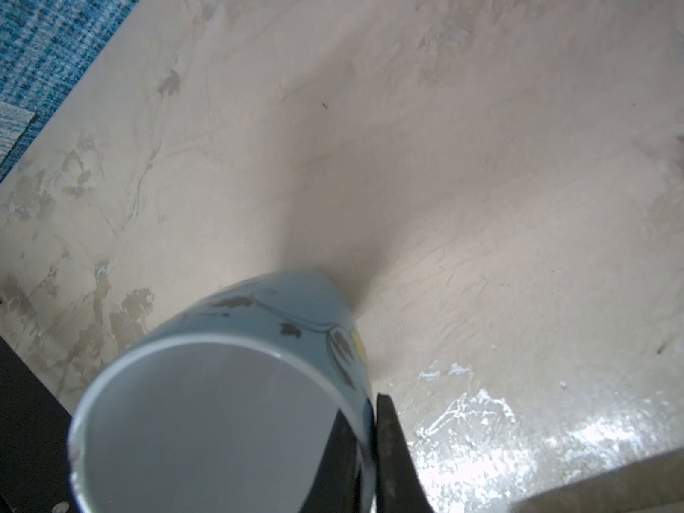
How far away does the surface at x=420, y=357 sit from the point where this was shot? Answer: Somewhere near 168 mm.
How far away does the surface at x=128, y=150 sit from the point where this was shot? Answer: Somewhere near 250 mm.
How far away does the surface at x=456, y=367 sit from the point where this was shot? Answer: Somewhere near 160 mm.
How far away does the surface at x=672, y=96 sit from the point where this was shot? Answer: Somewhere near 118 mm.
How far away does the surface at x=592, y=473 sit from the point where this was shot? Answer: Somewhere near 136 mm.
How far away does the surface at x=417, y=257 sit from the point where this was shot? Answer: Somewhere near 166 mm.
